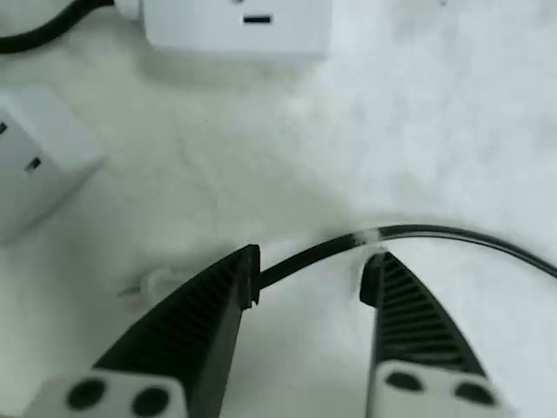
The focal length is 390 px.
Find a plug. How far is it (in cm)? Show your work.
Position in the image: (235, 28)
Edge pixels: (145, 29), (330, 29)
Size in the image = 330 - 145 = 185 px
Physical size ≈ 4.3 cm
Distance = focal length × physical size / size in the image = 390 × 4.3 / 185 = 9.1 cm
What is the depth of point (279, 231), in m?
0.130
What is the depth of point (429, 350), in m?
0.086
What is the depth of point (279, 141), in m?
0.119
